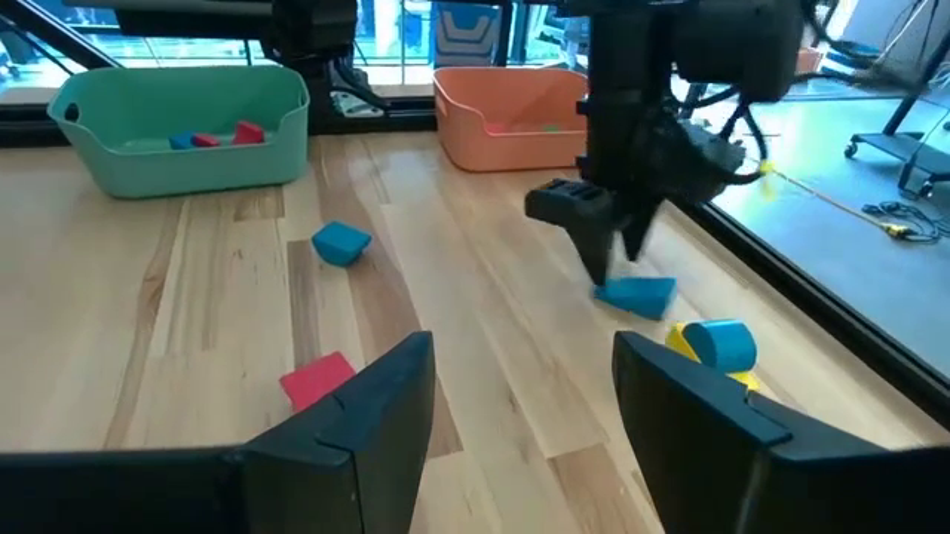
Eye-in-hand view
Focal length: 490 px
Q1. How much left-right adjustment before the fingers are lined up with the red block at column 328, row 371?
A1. Left 10.3 cm

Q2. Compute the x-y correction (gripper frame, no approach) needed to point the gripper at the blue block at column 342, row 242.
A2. Left 12.5 cm; down 6.1 cm

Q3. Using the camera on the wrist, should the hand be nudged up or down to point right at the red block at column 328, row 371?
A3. Down

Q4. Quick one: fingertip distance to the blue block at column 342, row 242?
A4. 30.7 cm

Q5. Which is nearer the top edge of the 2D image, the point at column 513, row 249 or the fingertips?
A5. The point at column 513, row 249

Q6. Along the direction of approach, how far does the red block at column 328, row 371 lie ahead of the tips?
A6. 14.9 cm

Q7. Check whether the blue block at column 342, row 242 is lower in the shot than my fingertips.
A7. No

